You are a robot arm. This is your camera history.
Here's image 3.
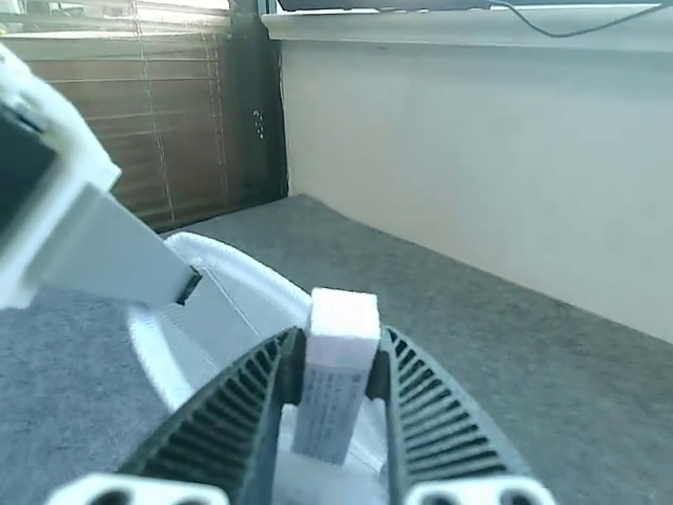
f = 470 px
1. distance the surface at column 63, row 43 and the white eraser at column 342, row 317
They're about 632 mm apart.
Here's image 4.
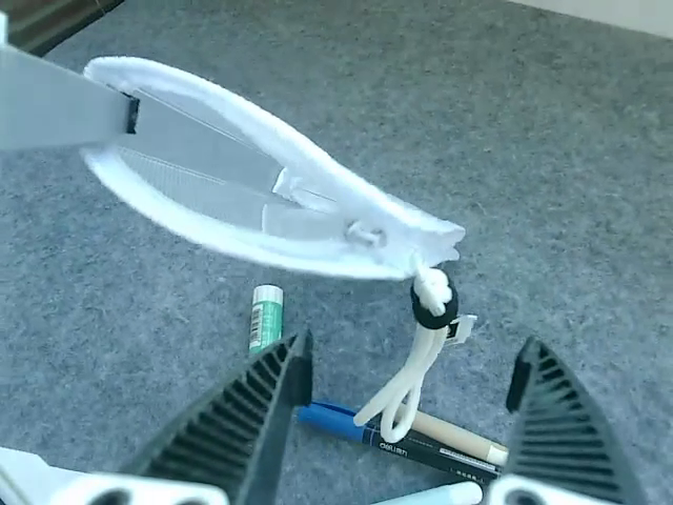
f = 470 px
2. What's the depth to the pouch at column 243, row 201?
The depth is 154 mm.
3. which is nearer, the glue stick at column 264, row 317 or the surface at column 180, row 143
the surface at column 180, row 143
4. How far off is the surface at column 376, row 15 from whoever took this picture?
Depth: 461 mm.
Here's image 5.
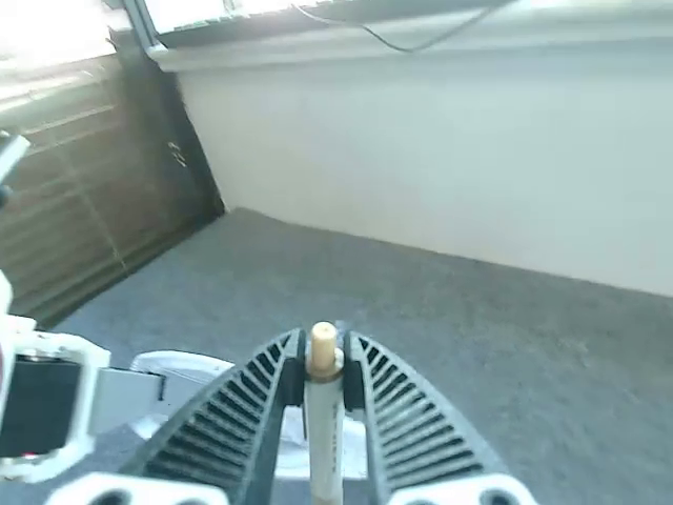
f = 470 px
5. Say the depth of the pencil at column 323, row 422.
Estimated at 131 mm.
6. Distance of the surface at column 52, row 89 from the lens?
627 mm from the camera.
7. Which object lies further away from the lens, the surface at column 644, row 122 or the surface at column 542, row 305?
The surface at column 542, row 305, it's more distant.
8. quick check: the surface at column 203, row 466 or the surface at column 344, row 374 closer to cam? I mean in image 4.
Pretty sure it's the surface at column 203, row 466.
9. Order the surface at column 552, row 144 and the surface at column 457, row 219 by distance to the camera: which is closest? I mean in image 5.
Looks like the surface at column 552, row 144.
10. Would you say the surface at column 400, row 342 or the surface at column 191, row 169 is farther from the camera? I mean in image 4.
That would be the surface at column 400, row 342.
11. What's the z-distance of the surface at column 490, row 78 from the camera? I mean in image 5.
Roughly 439 mm from the viewpoint.
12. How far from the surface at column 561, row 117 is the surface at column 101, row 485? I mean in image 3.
Best guess: 508 mm.
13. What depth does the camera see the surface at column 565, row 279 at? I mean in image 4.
290 mm.
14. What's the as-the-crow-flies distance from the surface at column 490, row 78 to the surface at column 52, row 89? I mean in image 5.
Estimated: 557 mm.
